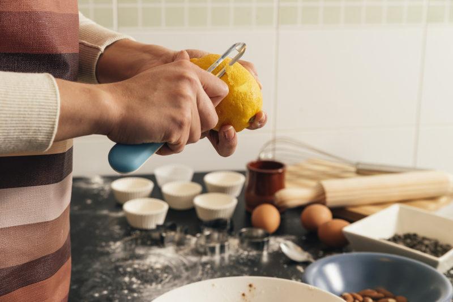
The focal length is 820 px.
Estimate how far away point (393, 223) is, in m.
1.266
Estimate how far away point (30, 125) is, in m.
0.786
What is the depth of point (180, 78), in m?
0.851
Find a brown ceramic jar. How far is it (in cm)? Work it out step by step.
Pixel: (263, 182)
Edge pixels: (247, 210), (274, 161)
Span in pixels = sqrt((274 - 247)^2 + (210 - 161)^2) = 56 px
True span: about 9.4 cm
Depth = focal length * true span / span in pixels = 820 * 9.4 / 56 = 137.6 cm
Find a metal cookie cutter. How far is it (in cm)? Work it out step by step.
Pixel: (169, 234)
Edge pixels: (150, 234), (187, 233)
Span in pixels = sqrt((187 - 150)^2 + (234 - 233)^2) = 37 px
True span: about 5.5 cm
Depth = focal length * true span / span in pixels = 820 * 5.5 / 37 = 121.9 cm
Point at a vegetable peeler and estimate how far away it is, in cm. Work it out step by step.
Pixel: (145, 151)
Edge pixels: (115, 170), (244, 43)
Span in pixels = sqrt((244 - 115)^2 + (170 - 43)^2) = 181 px
True span: about 18.3 cm
Depth = focal length * true span / span in pixels = 820 * 18.3 / 181 = 82.9 cm
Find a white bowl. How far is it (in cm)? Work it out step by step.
Pixel: (214, 206)
Edge pixels: (195, 207), (236, 204)
Span in pixels = sqrt((236 - 195)^2 + (207 - 204)^2) = 41 px
True span: about 6.7 cm
Depth = focal length * true span / span in pixels = 820 * 6.7 / 41 = 134.0 cm
